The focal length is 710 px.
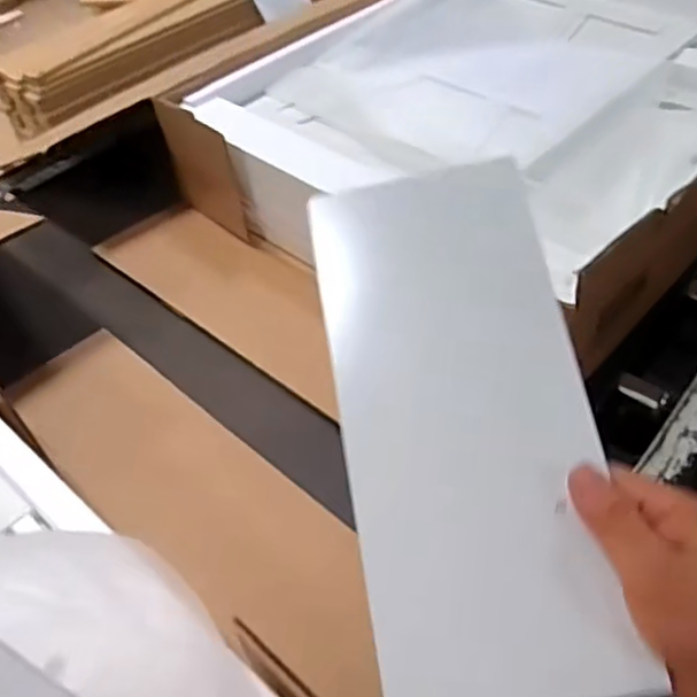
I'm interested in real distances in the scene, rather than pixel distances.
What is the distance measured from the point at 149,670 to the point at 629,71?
1.065 m

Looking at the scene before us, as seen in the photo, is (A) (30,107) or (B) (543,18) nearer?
(B) (543,18)

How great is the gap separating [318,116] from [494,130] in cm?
24.4

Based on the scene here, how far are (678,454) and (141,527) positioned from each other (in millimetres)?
536

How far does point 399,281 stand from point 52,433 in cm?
46.0

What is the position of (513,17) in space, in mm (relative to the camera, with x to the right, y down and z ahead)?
(272, -536, 1181)

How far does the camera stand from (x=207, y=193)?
98.6 centimetres

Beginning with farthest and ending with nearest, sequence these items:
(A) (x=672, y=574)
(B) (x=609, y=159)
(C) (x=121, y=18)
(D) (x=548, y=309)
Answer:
(C) (x=121, y=18) > (B) (x=609, y=159) > (D) (x=548, y=309) > (A) (x=672, y=574)

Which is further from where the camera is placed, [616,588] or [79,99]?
[79,99]

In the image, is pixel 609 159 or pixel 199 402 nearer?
pixel 199 402

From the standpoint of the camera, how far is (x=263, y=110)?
3.296 ft

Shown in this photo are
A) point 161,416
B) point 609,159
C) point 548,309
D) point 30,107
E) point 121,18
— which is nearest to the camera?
point 548,309

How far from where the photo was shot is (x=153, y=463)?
26.98 inches

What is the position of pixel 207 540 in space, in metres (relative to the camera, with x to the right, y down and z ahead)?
(-0.117, 0.161, 0.587)

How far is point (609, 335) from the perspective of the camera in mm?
744

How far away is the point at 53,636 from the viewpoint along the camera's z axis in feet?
1.745

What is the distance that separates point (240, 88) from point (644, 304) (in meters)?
0.620

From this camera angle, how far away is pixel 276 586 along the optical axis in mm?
539

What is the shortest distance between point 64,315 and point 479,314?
653mm

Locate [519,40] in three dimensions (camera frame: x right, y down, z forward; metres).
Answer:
(0.275, -0.487, 1.151)

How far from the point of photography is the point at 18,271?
917mm

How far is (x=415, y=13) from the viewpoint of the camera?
1161 millimetres

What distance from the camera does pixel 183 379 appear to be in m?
0.822
